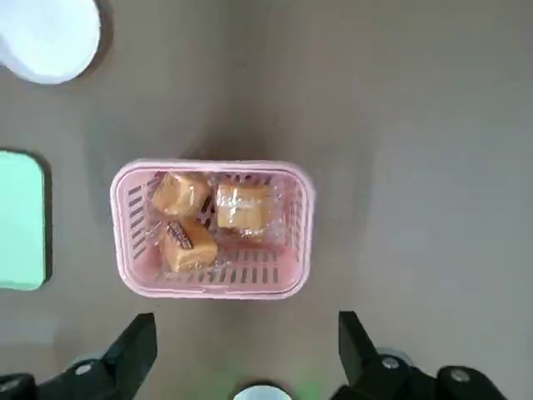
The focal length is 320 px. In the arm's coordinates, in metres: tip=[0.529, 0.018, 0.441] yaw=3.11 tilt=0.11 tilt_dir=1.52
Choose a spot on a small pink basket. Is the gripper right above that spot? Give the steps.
Small pink basket: at (261, 272)
Where the gripper would land: (263, 176)
Gap right in the image ≈ -0.003 m
Gap up in the image ≈ -0.147 m
Image right, in the arm's axes = (cos(yaw), sin(yaw)) = (cos(3.11), sin(3.11)) = (-1.000, 0.032)
Image up, in the arm's axes = (-sin(yaw), cos(yaw)) = (-0.032, -1.000)
Move = gap right * image right + gap up * image up = -0.003 * (-1.000, 0.032) + (-0.147) * (-0.032, -1.000) = (0.008, 0.147) m
Target = tip + move = (0.529, 0.018) + (0.008, 0.147) = (0.537, 0.165) m
Length of the move = sqrt(0.008^2 + 0.147^2) = 0.147 m
Lined up (within 0.02 m)? 0.147 >= 0.02, so no
